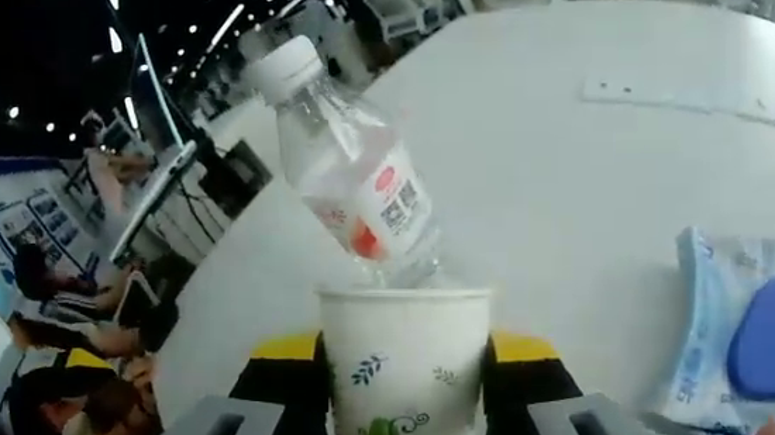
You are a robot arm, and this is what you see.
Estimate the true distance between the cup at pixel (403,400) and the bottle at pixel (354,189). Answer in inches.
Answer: 3.5 inches.
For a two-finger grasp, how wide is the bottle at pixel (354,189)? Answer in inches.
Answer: 2.2 inches.
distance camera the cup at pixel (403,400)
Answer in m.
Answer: 0.077 meters.
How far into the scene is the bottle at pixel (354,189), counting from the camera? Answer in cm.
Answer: 13.2 centimeters.
